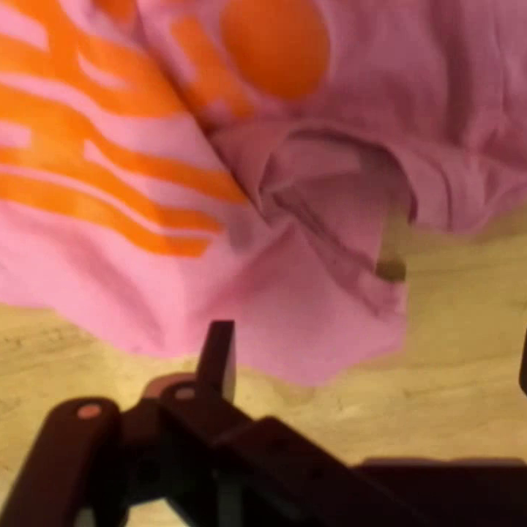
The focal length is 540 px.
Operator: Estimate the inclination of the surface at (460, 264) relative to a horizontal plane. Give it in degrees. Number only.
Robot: 0
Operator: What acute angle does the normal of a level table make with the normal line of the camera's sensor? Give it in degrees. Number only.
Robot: 27
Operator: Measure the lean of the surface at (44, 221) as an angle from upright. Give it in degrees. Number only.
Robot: 77
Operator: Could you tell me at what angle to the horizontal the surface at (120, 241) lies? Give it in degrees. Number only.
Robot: 14
